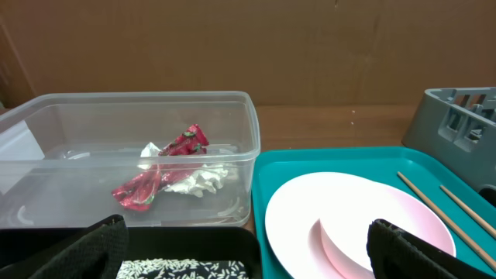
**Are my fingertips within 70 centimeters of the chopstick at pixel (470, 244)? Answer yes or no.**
Yes

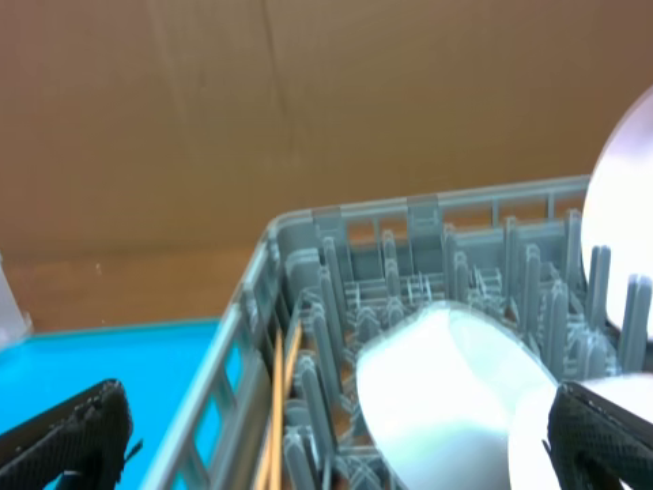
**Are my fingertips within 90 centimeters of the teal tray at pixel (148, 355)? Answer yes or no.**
Yes

